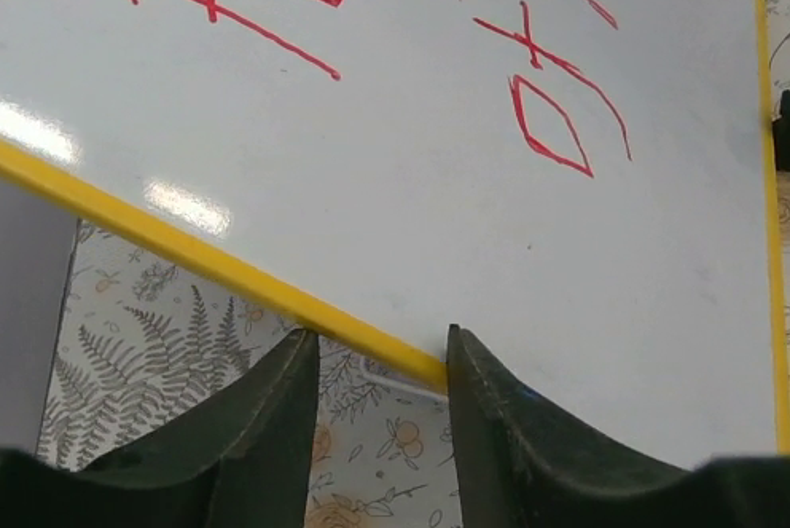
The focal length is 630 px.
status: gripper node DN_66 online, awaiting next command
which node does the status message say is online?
DN_66
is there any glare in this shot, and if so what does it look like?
yes, two bright white patches
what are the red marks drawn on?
The red marks are on the white surface of the yellow-edged board.
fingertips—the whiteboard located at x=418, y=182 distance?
approx. 4.2 cm
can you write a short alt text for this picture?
A black gripper reaches toward the yellow edge of a whiteboard with red marker lines on it, in front of a floral patterned surface.
